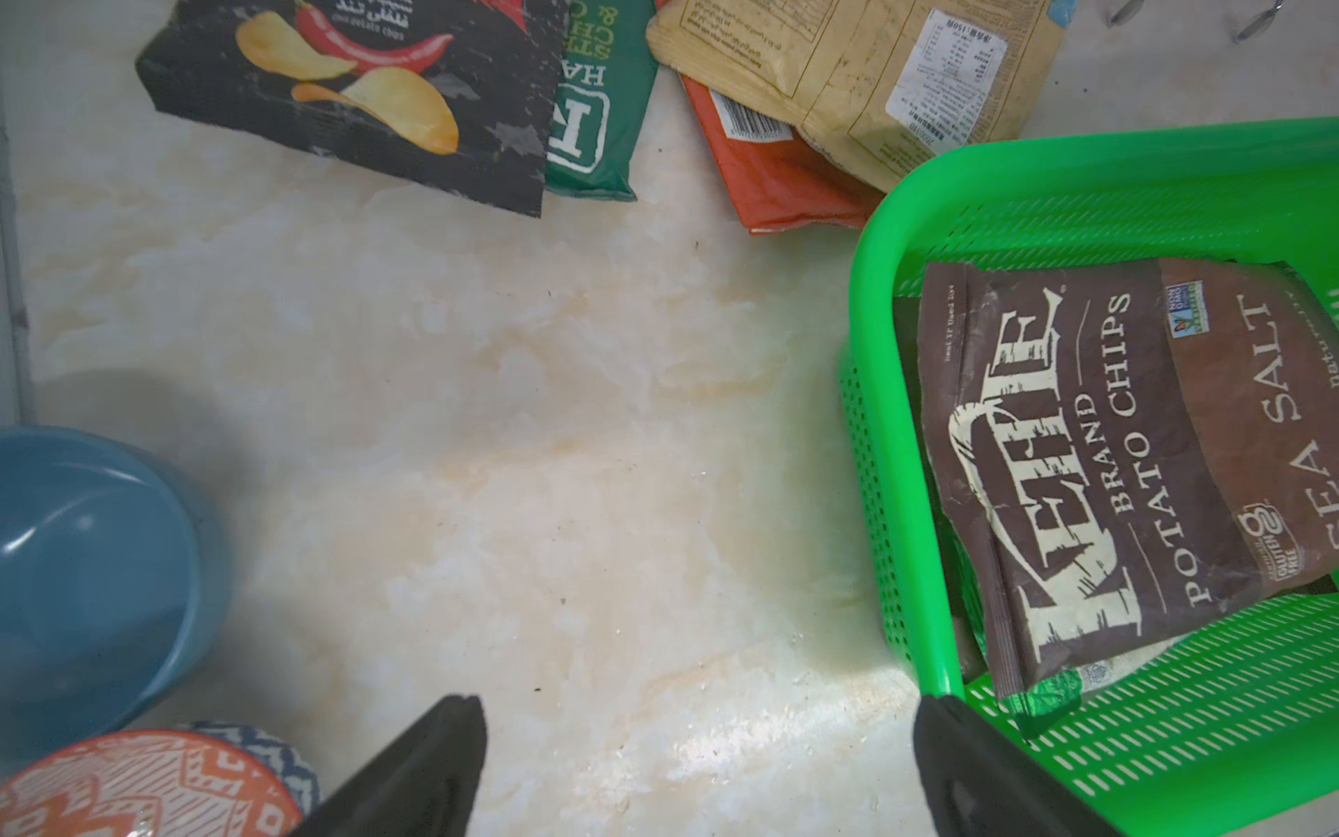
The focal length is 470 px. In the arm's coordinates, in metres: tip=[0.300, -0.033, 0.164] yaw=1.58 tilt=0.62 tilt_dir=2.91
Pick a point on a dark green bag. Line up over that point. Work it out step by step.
Dark green bag: pixel (611, 65)
Going straight down, the gripper lands at: (636, 583)
Error right in the picture ~ -0.017 m
Error up in the picture ~ 0.260 m
Picture right, in the arm's axes = (cos(yaw), sin(yaw)) = (cos(1.58), sin(1.58)) = (-0.009, 1.000)
Picture up, in the arm's axes = (-sin(yaw), cos(yaw)) = (-1.000, -0.009)
Move = error right * picture right + error up * picture up = -0.017 * (-0.009, 1.000) + 0.260 * (-1.000, -0.009) = (-0.260, -0.019) m
Target = tip + move = (0.300, -0.033) + (-0.260, -0.019) = (0.040, -0.052) m
Distance to move = sqrt((-0.260)**2 + (-0.019)**2) = 0.261 m
Lined up before the move (within 0.02 m)? 0.261 >= 0.02, so no
